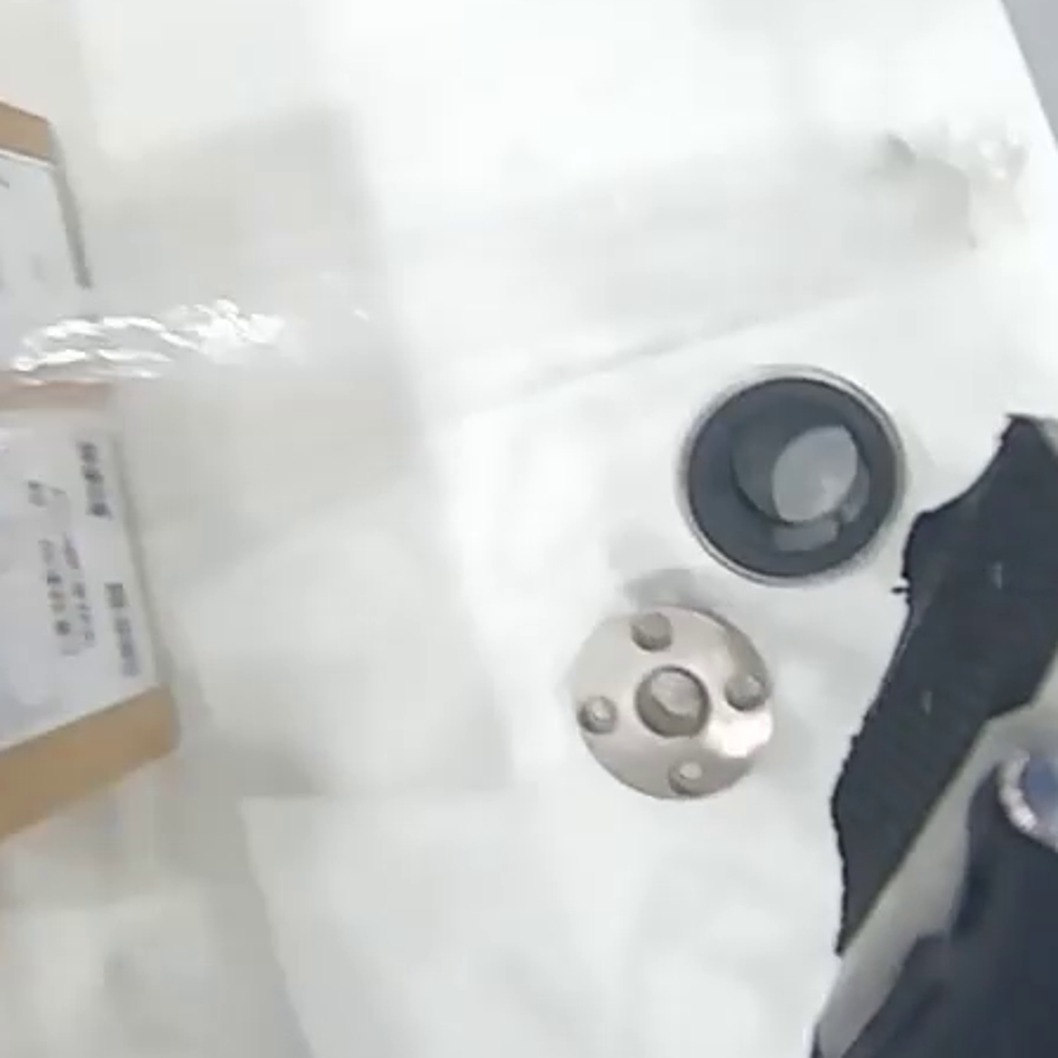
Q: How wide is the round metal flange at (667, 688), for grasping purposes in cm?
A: 5.7cm
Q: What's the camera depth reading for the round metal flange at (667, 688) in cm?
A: 32.3cm
